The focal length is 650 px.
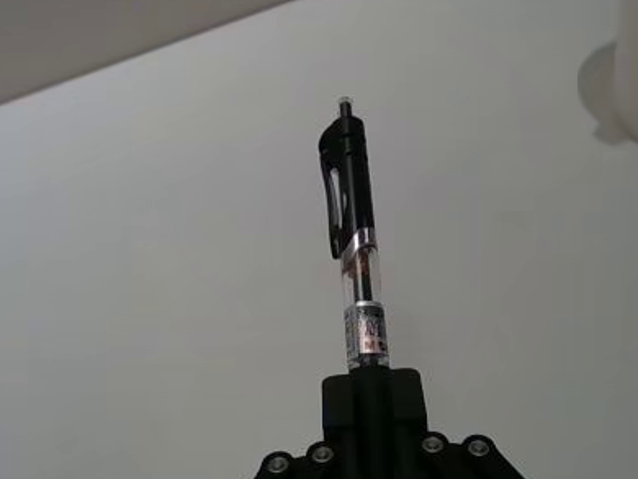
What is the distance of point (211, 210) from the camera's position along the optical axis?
0.307 metres

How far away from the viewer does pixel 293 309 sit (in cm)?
27.5

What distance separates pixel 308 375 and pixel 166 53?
0.224 meters

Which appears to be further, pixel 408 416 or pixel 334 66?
pixel 334 66

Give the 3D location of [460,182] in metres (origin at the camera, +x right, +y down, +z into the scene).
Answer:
(0.067, -0.027, 0.302)

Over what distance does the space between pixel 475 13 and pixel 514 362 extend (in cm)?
22.1

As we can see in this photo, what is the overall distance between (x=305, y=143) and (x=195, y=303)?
100 mm

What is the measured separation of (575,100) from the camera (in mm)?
325

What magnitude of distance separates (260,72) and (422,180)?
0.395ft

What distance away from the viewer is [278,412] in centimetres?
25.2

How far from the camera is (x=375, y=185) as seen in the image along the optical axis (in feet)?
1.003

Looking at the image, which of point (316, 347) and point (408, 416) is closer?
point (408, 416)

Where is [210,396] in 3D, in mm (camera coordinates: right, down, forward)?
(-42, 60, 257)

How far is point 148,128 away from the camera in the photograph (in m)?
0.343

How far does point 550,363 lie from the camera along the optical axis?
0.825 feet

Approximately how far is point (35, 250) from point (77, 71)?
14.9cm

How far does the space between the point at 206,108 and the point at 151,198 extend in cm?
6.4

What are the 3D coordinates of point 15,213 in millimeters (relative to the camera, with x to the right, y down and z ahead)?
(-146, -13, 315)

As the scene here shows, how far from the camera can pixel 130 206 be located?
12.29 inches

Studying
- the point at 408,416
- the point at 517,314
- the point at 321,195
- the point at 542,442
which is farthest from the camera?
the point at 321,195

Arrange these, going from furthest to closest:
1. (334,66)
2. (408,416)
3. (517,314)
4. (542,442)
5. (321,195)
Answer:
(334,66), (321,195), (517,314), (542,442), (408,416)

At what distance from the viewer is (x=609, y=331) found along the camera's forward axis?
256 millimetres

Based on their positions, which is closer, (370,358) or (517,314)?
(370,358)
